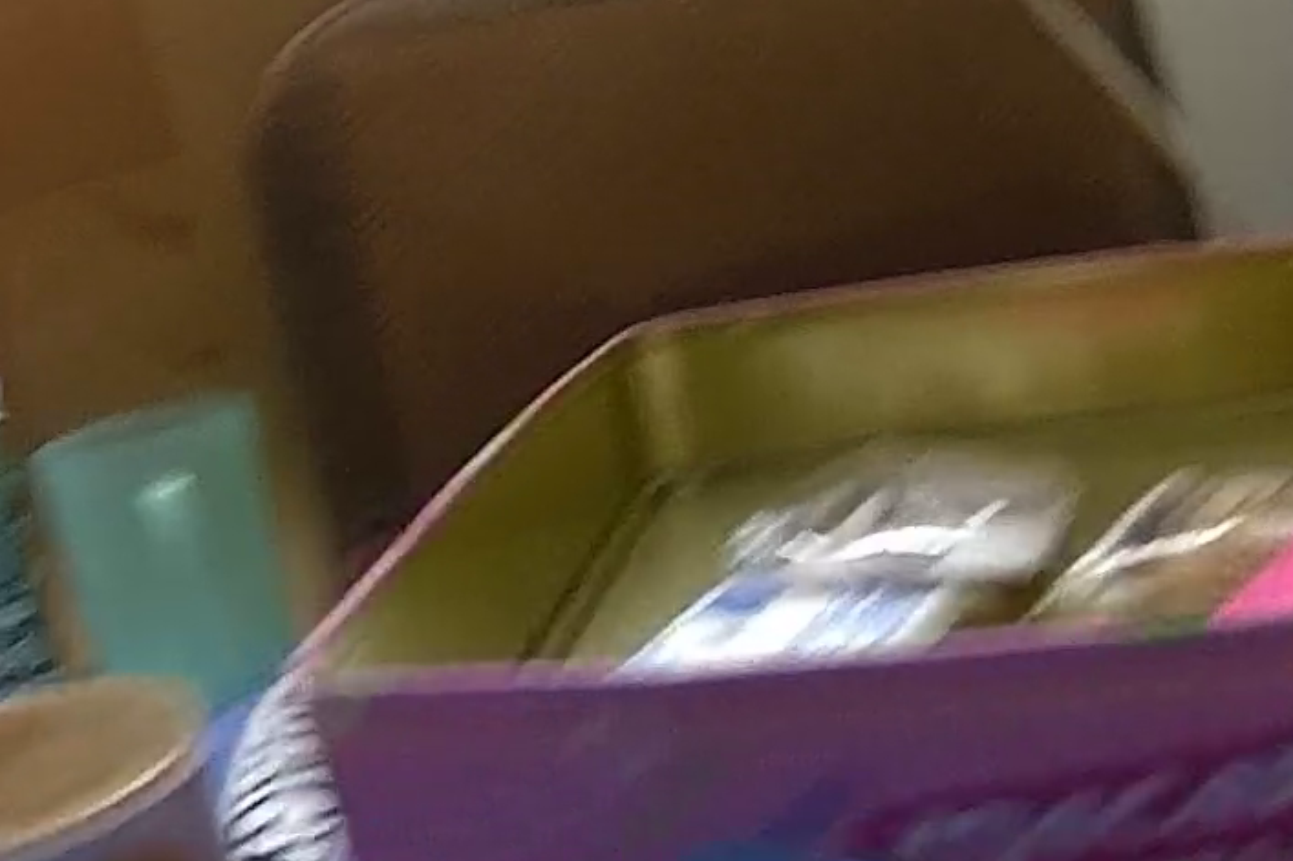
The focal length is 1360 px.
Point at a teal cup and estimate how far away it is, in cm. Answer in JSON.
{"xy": [150, 503], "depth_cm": 41.8}
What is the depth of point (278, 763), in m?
0.37
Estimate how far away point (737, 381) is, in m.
0.49
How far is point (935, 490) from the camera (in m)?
0.40
